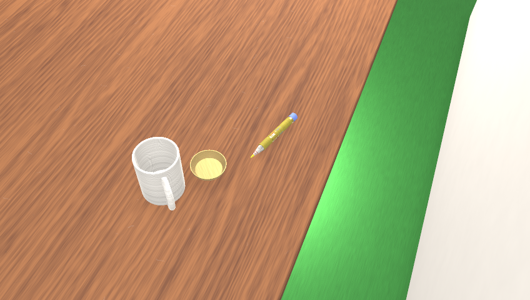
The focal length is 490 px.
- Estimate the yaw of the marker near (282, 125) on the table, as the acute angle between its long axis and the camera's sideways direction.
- approximately 51°
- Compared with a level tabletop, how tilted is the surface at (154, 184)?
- approximately 90°
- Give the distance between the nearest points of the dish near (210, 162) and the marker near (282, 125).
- approximately 4.4cm
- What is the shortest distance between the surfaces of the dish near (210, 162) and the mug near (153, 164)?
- approximately 1.5cm
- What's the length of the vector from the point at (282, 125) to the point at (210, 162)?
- approximately 14.6cm
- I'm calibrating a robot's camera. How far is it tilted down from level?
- approximately 52°
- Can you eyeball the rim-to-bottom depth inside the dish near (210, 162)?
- approximately 1.3cm
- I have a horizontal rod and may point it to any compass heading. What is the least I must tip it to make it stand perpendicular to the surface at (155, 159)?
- approximately 0°
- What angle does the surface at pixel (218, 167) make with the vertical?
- approximately 89°
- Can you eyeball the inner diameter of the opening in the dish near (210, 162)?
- approximately 5.8cm
